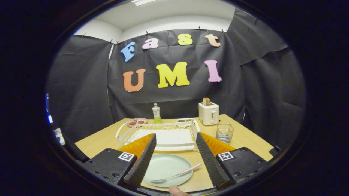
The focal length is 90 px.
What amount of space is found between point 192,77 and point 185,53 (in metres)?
0.377

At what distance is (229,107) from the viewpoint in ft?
3.015

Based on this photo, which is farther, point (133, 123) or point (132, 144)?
point (133, 123)

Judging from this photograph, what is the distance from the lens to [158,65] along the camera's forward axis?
93.9cm

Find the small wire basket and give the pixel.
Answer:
(224, 133)

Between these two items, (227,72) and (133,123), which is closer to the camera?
(133,123)

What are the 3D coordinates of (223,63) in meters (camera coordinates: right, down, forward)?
(0.575, -0.518, 0.880)

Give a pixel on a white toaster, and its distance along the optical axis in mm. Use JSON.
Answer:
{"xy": [208, 113], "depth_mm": 589}

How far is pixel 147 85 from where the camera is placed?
3.147 ft

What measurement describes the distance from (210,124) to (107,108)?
1.255 m

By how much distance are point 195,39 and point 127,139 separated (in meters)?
1.424

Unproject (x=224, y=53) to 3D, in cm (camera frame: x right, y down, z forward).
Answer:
(60.7, -70.2, 85.1)

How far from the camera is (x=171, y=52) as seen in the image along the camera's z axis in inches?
36.31

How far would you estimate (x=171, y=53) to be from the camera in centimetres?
92.4

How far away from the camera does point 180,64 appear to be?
92.9 centimetres

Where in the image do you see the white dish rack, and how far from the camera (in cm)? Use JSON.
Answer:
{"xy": [160, 135], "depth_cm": 50.7}

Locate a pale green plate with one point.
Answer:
[163,167]

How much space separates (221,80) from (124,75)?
1219 mm

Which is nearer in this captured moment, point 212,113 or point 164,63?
point 212,113

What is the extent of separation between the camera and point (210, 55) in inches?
35.30

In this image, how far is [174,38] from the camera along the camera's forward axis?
2.956 feet

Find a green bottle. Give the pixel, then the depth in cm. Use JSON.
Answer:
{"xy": [156, 113], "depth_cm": 69.6}

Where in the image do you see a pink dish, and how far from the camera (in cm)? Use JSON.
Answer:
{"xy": [139, 121], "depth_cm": 76.8}
